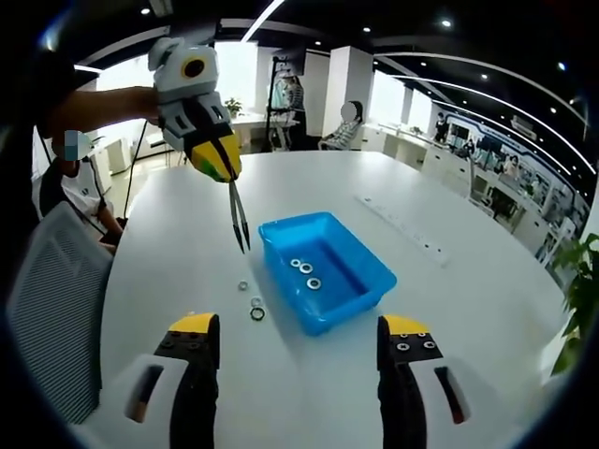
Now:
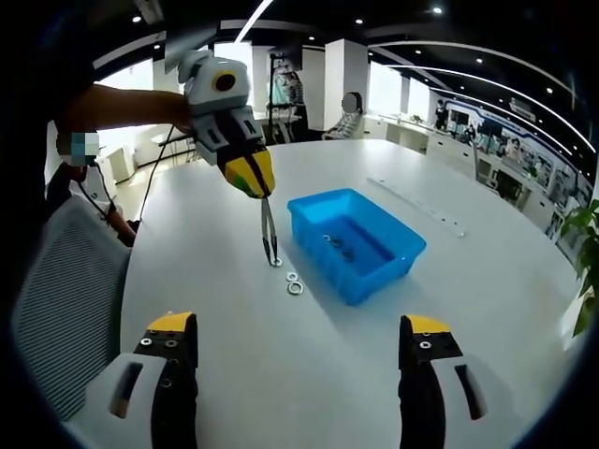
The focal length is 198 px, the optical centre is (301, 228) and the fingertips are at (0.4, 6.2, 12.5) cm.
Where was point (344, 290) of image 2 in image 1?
[304, 322]
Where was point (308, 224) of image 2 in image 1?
[278, 250]
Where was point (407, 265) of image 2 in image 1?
[374, 300]
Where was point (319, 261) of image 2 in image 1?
[285, 288]
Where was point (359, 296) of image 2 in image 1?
[320, 329]
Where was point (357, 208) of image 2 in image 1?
[333, 233]
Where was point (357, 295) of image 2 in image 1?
[315, 329]
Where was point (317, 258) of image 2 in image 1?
[283, 285]
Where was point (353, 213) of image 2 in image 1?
[329, 237]
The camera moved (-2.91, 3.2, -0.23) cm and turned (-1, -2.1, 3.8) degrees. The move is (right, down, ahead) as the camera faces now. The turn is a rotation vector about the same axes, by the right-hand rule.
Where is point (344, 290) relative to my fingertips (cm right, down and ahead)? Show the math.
Same point in image 1: (304, 322)
Lens distortion: small
With the camera's turn undone = (304, 322) rotated by (1, 2.1, -3.8) degrees = (317, 317)
Shift in x = 317 - 344 = -27 px
Pixels from centre = 317 - 301 = 16 px
Depth = (focal length * move right - pixels from centre * move ahead) / shift = (198 * (-2.91) - 16 * (-0.23)) / (-27) = (-576.18 - (-3.68)) / (-27) = -572.5 / (-27) = 21.2 cm
Right of the camera: about 5.0 cm
Down from the camera: about 7.0 cm
From the fingertips = (right, down, depth) - fingertips = (5.0, 7.0, 21.2) - (0.4, 6.2, 12.5) = (4.6, 0.8, 8.7) cm
Between the fingers? no
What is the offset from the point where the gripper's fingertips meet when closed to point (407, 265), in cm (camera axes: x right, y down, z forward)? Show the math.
Same point in image 1: (374, 300)
Lens distortion: too large to triangulate
Estimated depth: about 21.3 cm
Right of the camera: about 13.0 cm
Down from the camera: about 4.5 cm
From the fingertips = (right, down, depth) - fingertips = (13.0, 4.5, 21.3) - (0.4, 6.2, 12.5) = (12.6, -1.7, 8.8) cm
Between the fingers? no
